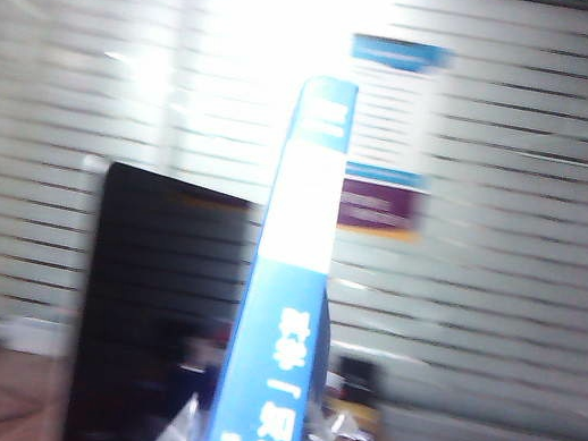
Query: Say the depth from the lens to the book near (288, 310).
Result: 10 cm.
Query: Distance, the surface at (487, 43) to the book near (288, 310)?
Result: 165 cm.
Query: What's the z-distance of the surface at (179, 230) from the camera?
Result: 62 cm.
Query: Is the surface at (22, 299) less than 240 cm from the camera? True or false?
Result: True.
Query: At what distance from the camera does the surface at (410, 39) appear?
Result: 155 cm.
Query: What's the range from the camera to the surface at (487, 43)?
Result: 154 cm.
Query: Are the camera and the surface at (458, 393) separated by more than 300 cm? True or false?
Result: False.
